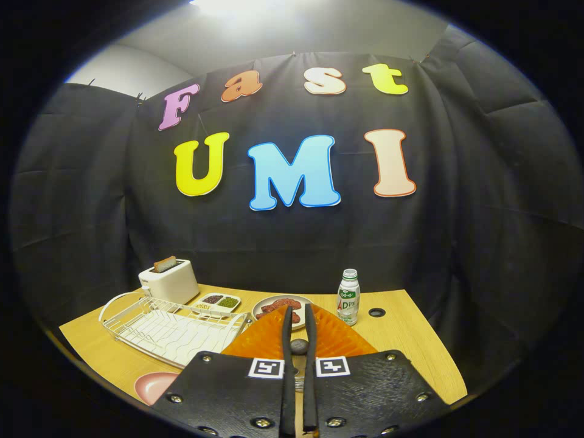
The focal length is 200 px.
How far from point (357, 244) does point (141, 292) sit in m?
0.967

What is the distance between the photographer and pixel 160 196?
0.857m

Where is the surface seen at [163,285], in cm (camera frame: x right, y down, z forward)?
(-43.6, 24.6, 53.3)

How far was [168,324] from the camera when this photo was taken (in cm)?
45.0

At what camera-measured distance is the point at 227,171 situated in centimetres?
78.4

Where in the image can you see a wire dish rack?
(167, 331)

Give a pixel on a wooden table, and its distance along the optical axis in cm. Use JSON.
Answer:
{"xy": [392, 328], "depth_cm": 42.2}

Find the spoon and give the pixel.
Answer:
[298, 347]

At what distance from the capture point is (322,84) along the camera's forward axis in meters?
0.678

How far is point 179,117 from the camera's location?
834 millimetres

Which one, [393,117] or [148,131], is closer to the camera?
[393,117]

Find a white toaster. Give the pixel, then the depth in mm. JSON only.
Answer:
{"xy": [170, 281], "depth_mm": 574}

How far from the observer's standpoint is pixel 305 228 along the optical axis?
2.393 ft

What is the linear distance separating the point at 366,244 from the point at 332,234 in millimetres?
133

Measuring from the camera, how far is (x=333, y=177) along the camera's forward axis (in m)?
0.693

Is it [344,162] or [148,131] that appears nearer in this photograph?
[344,162]

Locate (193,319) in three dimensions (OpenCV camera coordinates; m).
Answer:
(-0.315, 0.358, 0.497)

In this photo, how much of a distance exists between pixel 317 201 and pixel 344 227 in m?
0.143

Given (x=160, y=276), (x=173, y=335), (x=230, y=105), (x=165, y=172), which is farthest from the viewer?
(x=165, y=172)

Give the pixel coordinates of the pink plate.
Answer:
(155, 386)

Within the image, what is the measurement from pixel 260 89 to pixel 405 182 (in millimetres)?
789

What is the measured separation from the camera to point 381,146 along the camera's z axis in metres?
0.645
